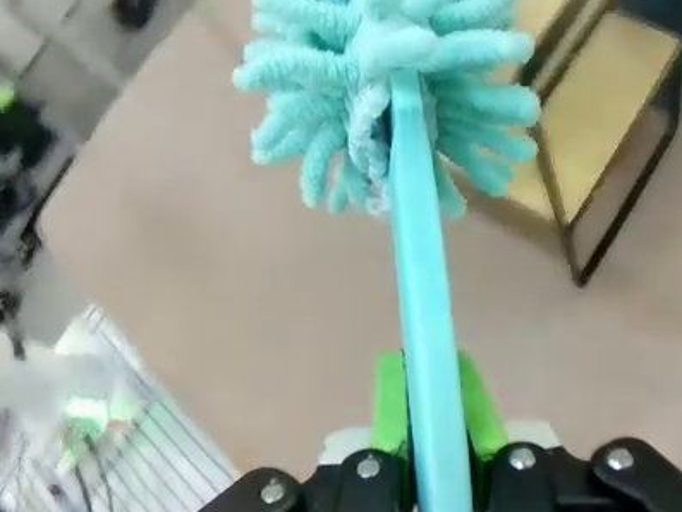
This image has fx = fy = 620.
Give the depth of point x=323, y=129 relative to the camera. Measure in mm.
About 176 mm.
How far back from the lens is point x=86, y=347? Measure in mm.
About 1019 mm.
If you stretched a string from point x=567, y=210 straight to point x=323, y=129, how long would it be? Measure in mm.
About 326 mm.
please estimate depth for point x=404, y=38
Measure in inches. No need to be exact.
About 6 in.
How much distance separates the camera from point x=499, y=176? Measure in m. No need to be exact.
About 0.18 m.
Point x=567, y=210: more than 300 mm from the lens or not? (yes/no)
Yes.
